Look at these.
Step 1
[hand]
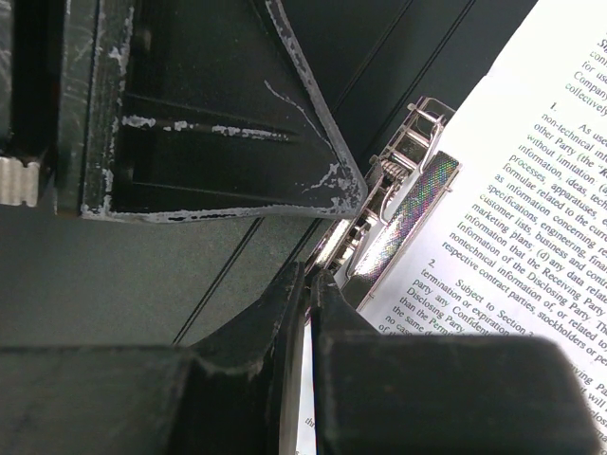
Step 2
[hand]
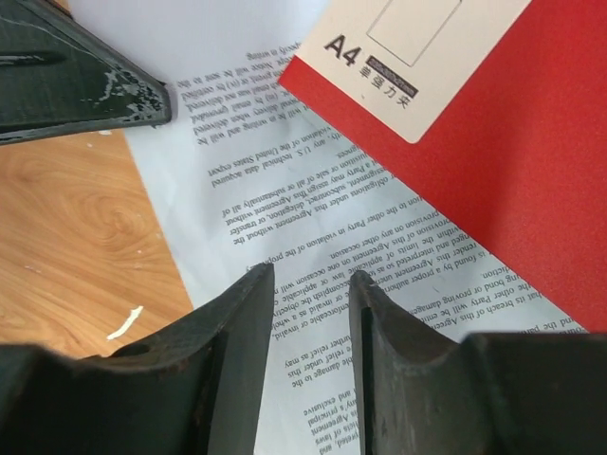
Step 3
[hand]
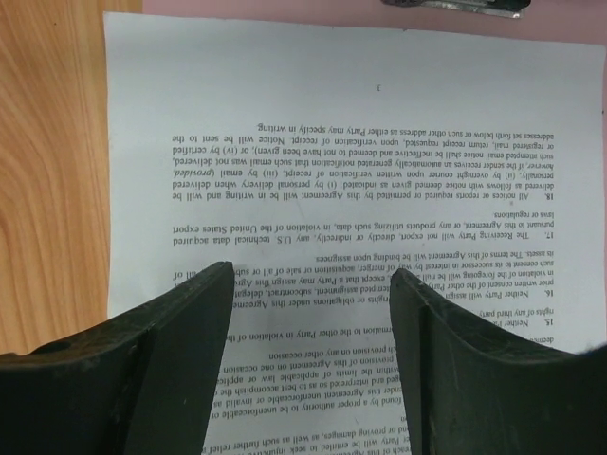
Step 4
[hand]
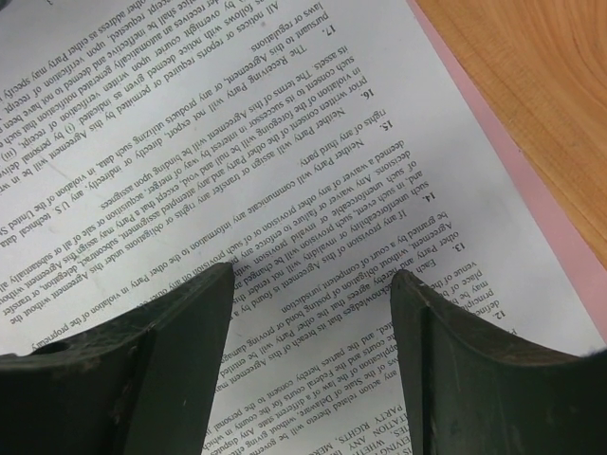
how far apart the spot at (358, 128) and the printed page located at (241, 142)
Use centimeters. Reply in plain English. The straight-line distance between the spot at (358, 128) and the printed page located at (241, 142) is 4.3 centimeters.
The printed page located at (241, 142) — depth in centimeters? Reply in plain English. The printed page located at (241, 142) is at a depth of 14.9 centimeters.
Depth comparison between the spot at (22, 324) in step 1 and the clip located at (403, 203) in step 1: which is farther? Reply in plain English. Comparing the spot at (22, 324) in step 1 with the clip located at (403, 203) in step 1, the object at greater depth is the spot at (22, 324) in step 1.
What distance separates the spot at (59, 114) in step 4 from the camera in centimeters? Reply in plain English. In camera coordinates, the spot at (59, 114) in step 4 has a depth of 15.4 centimeters.
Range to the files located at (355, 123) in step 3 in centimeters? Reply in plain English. From where the picture was taken, the files located at (355, 123) in step 3 is about 16.7 centimeters away.
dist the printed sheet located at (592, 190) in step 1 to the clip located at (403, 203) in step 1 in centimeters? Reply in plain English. As the crow flies, the printed sheet located at (592, 190) in step 1 to the clip located at (403, 203) in step 1 is 6.5 centimeters.
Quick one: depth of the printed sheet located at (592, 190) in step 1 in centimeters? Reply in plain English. Along the camera's viewing axis, the printed sheet located at (592, 190) in step 1 is 13.6 centimeters out.
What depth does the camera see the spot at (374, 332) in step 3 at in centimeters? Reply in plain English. The spot at (374, 332) in step 3 is at a depth of 16.8 centimeters.
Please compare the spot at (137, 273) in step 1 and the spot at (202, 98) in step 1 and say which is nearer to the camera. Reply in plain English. Measured from the camera, the closer of the spot at (137, 273) in step 1 and the spot at (202, 98) in step 1 is the spot at (202, 98) in step 1.
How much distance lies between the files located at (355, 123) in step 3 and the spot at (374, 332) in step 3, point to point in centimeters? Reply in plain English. Between the files located at (355, 123) in step 3 and the spot at (374, 332) in step 3, the distance is 8.7 centimeters.
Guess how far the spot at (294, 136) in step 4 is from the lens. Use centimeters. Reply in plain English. As far as I can tell, the spot at (294, 136) in step 4 is 14.7 centimeters from the camera.
